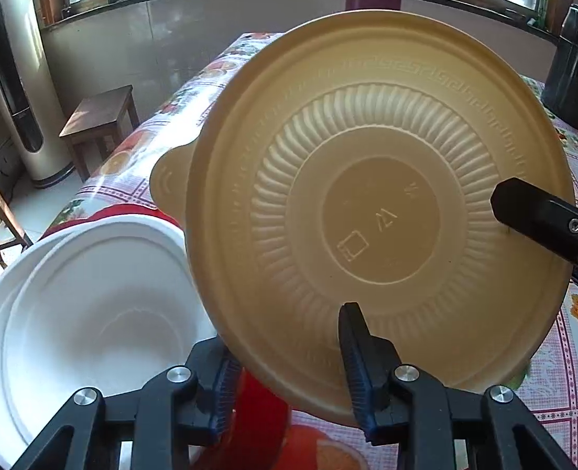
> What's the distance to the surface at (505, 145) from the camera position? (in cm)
10.4 cm.
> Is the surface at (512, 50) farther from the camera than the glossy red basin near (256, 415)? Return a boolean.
True
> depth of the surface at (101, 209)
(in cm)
24.5 cm.
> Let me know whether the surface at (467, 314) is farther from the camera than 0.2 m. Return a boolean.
False
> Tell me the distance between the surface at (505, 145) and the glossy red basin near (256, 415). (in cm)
16.6 cm.
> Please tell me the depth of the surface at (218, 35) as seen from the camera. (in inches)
47.3 in.
